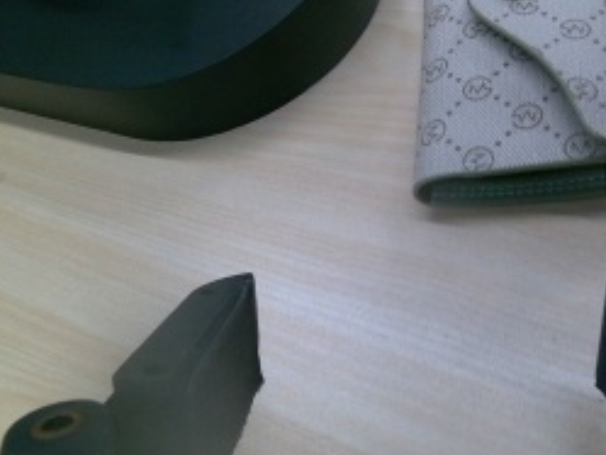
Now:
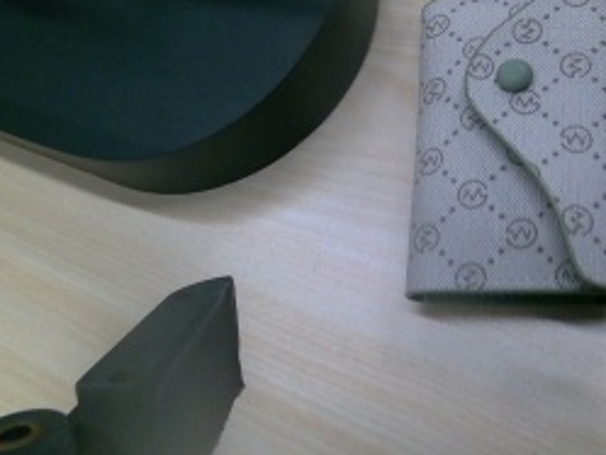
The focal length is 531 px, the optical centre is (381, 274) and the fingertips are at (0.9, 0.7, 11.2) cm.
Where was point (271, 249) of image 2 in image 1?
[277, 177]
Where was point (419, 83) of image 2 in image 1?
[424, 16]
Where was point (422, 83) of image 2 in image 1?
[426, 15]
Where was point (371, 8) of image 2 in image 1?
out of view
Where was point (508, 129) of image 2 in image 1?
[510, 25]
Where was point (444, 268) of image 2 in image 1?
[451, 155]
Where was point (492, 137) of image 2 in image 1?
[495, 38]
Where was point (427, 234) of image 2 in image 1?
[433, 129]
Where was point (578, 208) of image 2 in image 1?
[581, 79]
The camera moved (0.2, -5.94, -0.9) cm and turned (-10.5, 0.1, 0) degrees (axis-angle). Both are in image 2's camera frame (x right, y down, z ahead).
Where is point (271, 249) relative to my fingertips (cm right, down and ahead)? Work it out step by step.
Same point in image 1: (277, 177)
Lens distortion: small
Corrected for the turn = (277, 177) rotated by (10.5, -0.1, 0) degrees = (271, 72)
Disparity in y = 72 - 249 = -177 px
Pixels from centre = 72 - 274 = -202 px
Depth = (focal length × move down - pixels from centre × move ahead) / disparity = (531 × (-5.94) - (-202) × (-0.9)) / (-177) = (-3154.14 - 181.8) / (-177) = -3335.94 / (-177) = 18.8 cm
Right of the camera = (x - centre x) × depth / focal length = (271 - 381) × 18.8 / 531 = -3.9 cm
Down from the camera = (y - centre y) × depth / focal length = (249 - 274) × 18.8 / 531 = -0.9 cm
From the fingertips = (right, down, depth) - fingertips = (-3.9, -0.9, 18.8) - (0.9, 0.7, 11.2) = (-4.8, -1.6, 7.6) cm
Would the fingertips close on that exact spot? no
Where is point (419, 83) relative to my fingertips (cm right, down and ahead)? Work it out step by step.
Same point in image 1: (424, 16)
Lens distortion: small
Corrected for the turn = (424, 16) rotated by (10.5, -0.1, 0) degrees = (428, -118)
Disparity in y = -118 - 83 = -201 px
Pixels from centre = -118 - 274 = -392 px
Depth = (focal length × move down - pixels from centre × move ahead) / disparity = (531 × (-5.94) - (-392) × (-0.9)) / (-201) = (-3154.14 - 352.8) / (-201) = -3506.94 / (-201) = 17.4 cm
Right of the camera = (x - centre x) × depth / focal length = (419 - 381) × 17.4 / 531 = 1.2 cm
Down from the camera = (y - centre y) × depth / focal length = (83 - 274) × 17.4 / 531 = -6.3 cm
From the fingertips = (right, down, depth) - fingertips = (1.2, -6.3, 17.4) - (0.9, 0.7, 11.2) = (0.3, -7.0, 6.2) cm
Would the fingertips close on that exact spot? no
